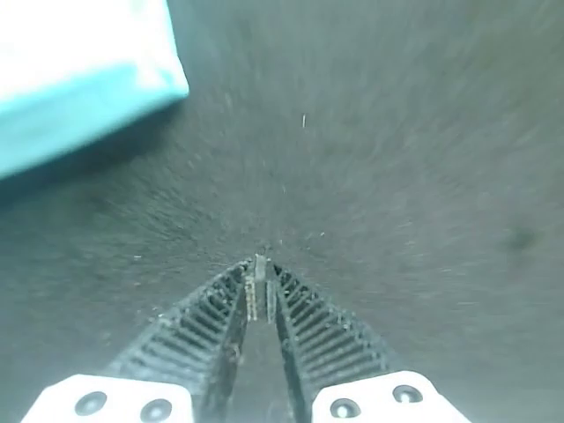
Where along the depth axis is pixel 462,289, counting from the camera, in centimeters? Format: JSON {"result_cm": 18.0}
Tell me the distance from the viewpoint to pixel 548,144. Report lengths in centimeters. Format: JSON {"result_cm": 16.8}
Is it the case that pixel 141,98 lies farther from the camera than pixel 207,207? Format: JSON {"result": false}
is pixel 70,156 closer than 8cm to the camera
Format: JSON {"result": false}
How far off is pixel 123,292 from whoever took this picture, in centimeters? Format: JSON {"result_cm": 17.2}
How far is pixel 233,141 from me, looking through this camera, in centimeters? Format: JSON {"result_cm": 16.1}
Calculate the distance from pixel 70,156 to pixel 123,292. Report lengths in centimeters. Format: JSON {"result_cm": 6.0}
